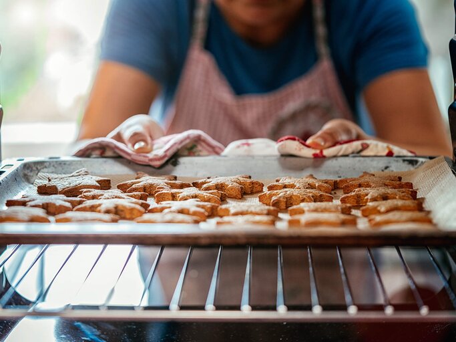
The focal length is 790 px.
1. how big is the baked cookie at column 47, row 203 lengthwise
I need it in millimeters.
75 millimeters.
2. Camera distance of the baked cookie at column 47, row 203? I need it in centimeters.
75.8 centimeters.
